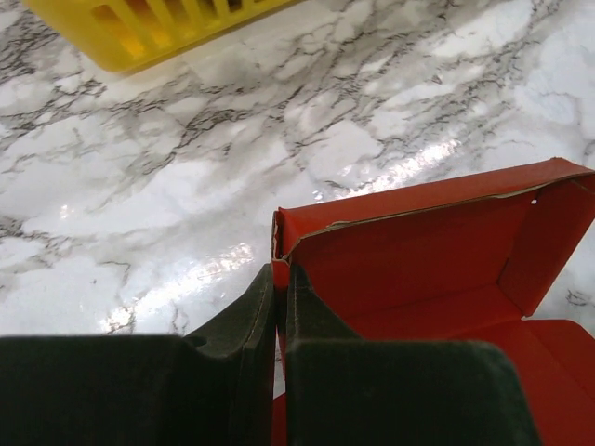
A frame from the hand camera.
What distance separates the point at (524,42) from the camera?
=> About 225 mm.
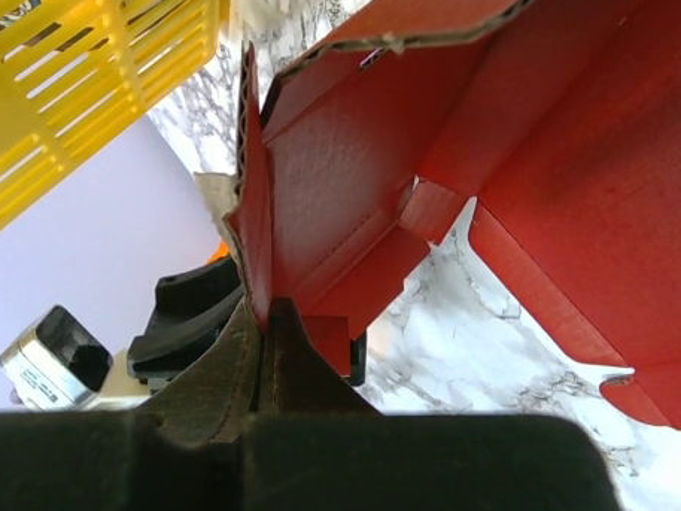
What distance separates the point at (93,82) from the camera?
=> About 252 mm.
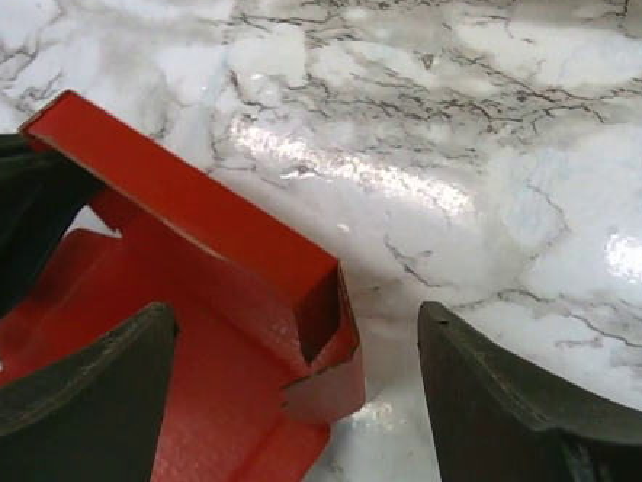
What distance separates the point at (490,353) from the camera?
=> About 105 mm.
